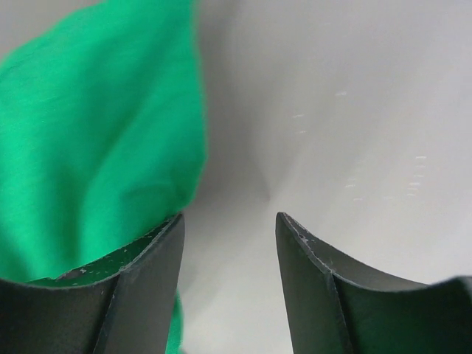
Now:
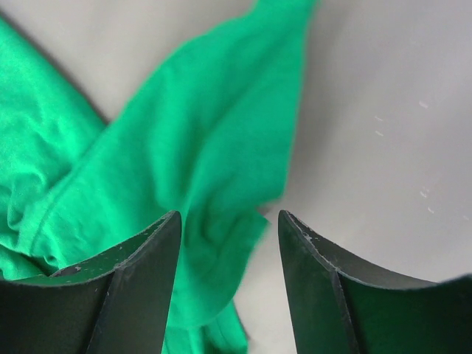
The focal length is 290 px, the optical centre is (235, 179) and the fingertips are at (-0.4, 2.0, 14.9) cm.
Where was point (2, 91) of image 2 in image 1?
out of view
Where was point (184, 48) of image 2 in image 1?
[8, 62]
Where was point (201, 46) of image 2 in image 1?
[38, 57]
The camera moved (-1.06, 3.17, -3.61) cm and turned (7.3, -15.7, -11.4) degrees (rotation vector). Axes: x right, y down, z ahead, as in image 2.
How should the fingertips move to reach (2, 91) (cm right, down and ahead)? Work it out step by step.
In image 1: out of view, so can't triangulate
Depth by eye ≈ 17.0 cm
Right of the camera ≈ -13.9 cm
Down from the camera ≈ -5.2 cm
Offset = (right, down, depth) - fingertips = (-13.9, -5.2, 17.0) - (-0.4, 2.0, 14.9) = (-13.5, -7.2, 2.1) cm
Between the fingers? no
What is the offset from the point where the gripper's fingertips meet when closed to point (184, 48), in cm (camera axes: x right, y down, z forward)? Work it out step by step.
In image 1: (8, 62)
Lens distortion: small
Without the rotation = (8, 62) rotated by (-7.3, 15.7, 11.4) degrees = (140, 88)
Shift in x = 140 - 184 = -44 px
Pixels from centre = 140 - 235 = -95 px
Depth = (focal length · move right - pixels from centre · move ahead) / shift = (290 · (-1.06) - (-95) · (-3.61)) / (-44) = (-307.4 - 342.95) / (-44) = -650.35 / (-44) = 14.8 cm
Right of the camera = (x - centre x) · depth / focal length = (184 - 235) · 14.8 / 290 = -2.6 cm
Down from the camera = (y - centre y) · depth / focal length = (48 - 179) · 14.8 / 290 = -6.7 cm
Offset = (right, down, depth) - fingertips = (-2.6, -6.7, 14.8) - (-0.4, 2.0, 14.9) = (-2.2, -8.7, -0.1) cm
Between the fingers? no
